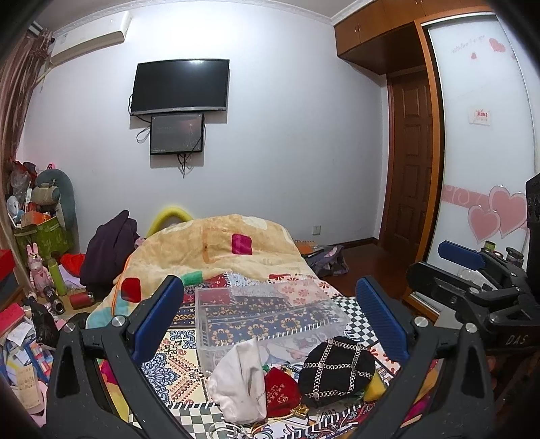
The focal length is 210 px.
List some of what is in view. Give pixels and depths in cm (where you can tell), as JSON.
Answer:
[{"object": "red pouch", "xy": [282, 390], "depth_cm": 21.1}, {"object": "white cloth pouch", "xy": [241, 385], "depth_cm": 19.1}, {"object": "clear plastic box", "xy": [270, 314]}, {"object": "black chain-trimmed soft bag", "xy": [338, 371]}, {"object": "beige quilt", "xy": [219, 250], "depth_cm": 77.5}]

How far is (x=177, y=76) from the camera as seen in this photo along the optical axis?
113.6 cm

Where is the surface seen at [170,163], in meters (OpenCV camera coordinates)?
(-0.742, -0.406, 1.378)

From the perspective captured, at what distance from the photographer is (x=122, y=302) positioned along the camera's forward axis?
1.666 feet

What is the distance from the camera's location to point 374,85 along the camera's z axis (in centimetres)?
178.4

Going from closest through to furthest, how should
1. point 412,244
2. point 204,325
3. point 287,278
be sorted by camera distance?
point 204,325 < point 287,278 < point 412,244

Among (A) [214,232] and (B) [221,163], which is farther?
(B) [221,163]

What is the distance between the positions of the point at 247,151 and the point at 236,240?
957 mm

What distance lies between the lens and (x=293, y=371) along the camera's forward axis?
27.3cm

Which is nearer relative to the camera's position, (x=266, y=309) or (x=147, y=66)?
(x=266, y=309)

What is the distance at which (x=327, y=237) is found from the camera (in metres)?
2.058

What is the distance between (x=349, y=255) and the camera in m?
2.031

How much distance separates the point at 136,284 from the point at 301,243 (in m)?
1.342

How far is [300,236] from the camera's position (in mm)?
1932

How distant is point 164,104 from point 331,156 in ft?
4.897

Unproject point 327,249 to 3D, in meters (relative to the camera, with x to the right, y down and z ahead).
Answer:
(0.458, 0.248, 1.605)

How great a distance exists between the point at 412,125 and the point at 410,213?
0.909 meters

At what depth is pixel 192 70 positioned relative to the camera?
1160mm
